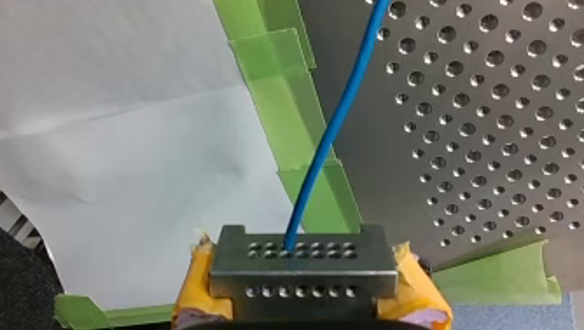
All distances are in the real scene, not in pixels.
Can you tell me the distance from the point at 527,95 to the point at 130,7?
8.76 inches

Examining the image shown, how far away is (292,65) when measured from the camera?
0.299m

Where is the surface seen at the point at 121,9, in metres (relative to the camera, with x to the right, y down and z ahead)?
(-0.096, -0.087, 0.301)

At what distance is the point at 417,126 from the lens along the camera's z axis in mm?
311

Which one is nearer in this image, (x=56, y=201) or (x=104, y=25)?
(x=104, y=25)

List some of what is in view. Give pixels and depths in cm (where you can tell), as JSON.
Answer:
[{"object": "green tape", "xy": [291, 116], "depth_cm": 32.1}, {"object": "blue cable", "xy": [340, 116]}]

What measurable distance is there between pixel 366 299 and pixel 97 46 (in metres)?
0.268

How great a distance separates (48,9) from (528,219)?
1.061 feet

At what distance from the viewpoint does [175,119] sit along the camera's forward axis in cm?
34.2

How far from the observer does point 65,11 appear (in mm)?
312

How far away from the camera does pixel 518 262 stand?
357 millimetres

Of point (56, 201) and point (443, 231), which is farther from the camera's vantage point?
point (56, 201)

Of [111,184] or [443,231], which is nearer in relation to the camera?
[443,231]

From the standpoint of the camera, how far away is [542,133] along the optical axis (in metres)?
0.299

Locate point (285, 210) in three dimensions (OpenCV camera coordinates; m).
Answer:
(-0.004, 0.032, 0.374)

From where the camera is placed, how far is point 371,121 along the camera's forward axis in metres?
0.314

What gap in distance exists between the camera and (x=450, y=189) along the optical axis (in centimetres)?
33.7

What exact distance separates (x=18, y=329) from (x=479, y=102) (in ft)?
1.368
